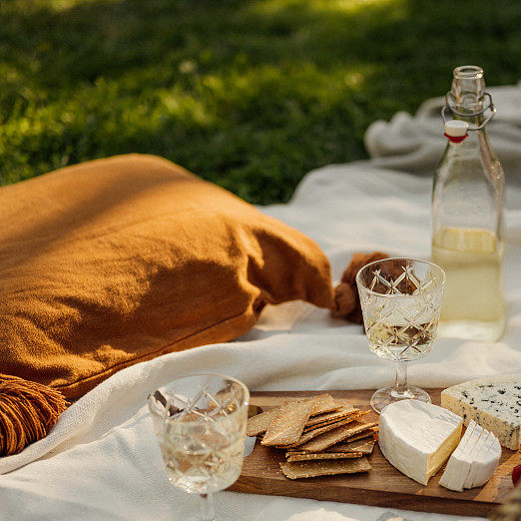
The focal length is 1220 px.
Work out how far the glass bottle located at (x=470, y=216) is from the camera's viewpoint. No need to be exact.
1.36 m
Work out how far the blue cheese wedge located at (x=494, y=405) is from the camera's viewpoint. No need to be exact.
1.19 m
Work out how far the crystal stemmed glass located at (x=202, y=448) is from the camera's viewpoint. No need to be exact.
1.03 m
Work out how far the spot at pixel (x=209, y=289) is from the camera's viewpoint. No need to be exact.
1.32 m
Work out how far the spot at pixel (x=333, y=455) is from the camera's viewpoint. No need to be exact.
1.14 m
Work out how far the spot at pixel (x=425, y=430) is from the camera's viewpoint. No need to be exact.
1.15 m
